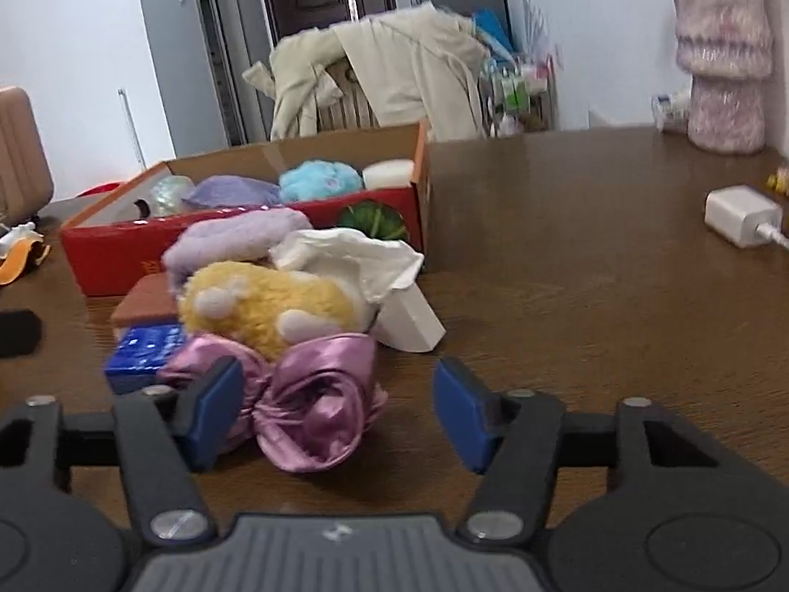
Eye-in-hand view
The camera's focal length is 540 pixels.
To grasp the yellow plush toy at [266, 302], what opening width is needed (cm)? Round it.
5 cm
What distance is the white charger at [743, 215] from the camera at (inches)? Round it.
12 in
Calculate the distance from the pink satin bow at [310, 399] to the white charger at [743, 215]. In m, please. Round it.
0.34 m
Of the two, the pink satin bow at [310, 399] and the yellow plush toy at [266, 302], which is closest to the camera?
The pink satin bow
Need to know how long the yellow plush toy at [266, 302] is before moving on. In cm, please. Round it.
10 cm
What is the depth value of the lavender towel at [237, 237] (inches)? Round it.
13 in
